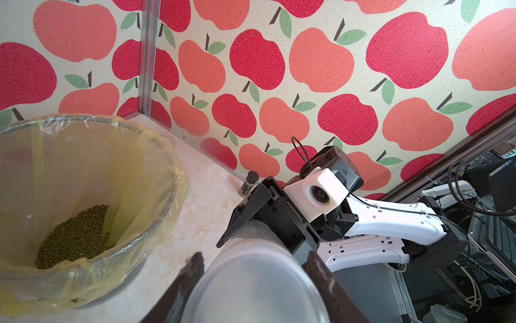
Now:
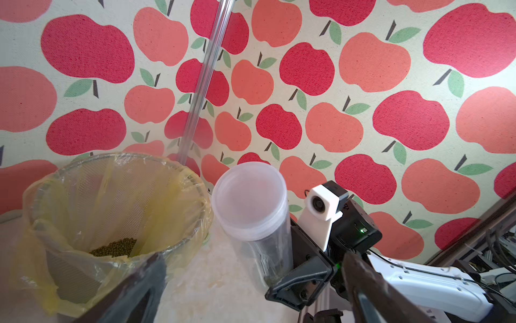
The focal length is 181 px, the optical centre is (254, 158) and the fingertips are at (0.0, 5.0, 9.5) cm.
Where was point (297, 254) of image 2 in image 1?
[282, 235]
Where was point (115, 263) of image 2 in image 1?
[70, 272]
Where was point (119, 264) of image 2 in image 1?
[75, 273]
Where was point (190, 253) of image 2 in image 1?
[167, 229]
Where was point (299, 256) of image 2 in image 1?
[284, 237]
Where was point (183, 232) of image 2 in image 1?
[155, 209]
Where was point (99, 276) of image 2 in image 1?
[51, 293]
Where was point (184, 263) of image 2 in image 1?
[162, 239]
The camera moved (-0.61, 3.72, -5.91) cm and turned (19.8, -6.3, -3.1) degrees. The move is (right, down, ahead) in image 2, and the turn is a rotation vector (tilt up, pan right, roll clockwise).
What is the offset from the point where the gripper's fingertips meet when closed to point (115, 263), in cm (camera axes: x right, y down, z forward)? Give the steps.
Match in image 1: (70, 272)
Lens distortion: small
Corrected for the turn = (70, 272) rotated by (-19.8, 6.3, 3.1) degrees = (49, 351)
Disparity in y = 351 − 263 = 88 px
Pixels from centre = 351 − 158 = 193 px
Depth = (focal length × move down − pixels from centre × move ahead) ÷ disparity = (181 × 3.72 − 193 × (-5.91)) ÷ 88 = (673.32 − (-1140.63)) ÷ 88 = 1813.95 ÷ 88 = 20.6 cm
Right of the camera ≈ -15.9 cm
Down from the camera ≈ 11.2 cm
Offset = (right, down, depth) − fingertips = (-15.9, 11.2, 20.6) − (0.0, 5.0, 9.5) = (-15.9, 6.2, 11.1) cm
Is that point where the fingertips would close? no
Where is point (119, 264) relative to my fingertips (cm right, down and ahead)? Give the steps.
Match in image 1: (75, 273)
Lens distortion: small
Corrected for the turn = (75, 273) rotated by (-19.8, 6.3, 3.1) degrees = (53, 353)
Disparity in y = 353 − 264 = 89 px
Pixels from centre = 353 − 158 = 195 px
Depth = (focal length × move down − pixels from centre × move ahead) ÷ disparity = (181 × 3.72 − 195 × (-5.91)) ÷ 89 = (673.32 − (-1152.45)) ÷ 89 = 1825.77 ÷ 89 = 20.5 cm
Right of the camera ≈ -15.4 cm
Down from the camera ≈ 11.4 cm
Offset = (right, down, depth) − fingertips = (-15.4, 11.4, 20.5) − (0.0, 5.0, 9.5) = (-15.4, 6.4, 11.0) cm
Is that point where the fingertips would close? no
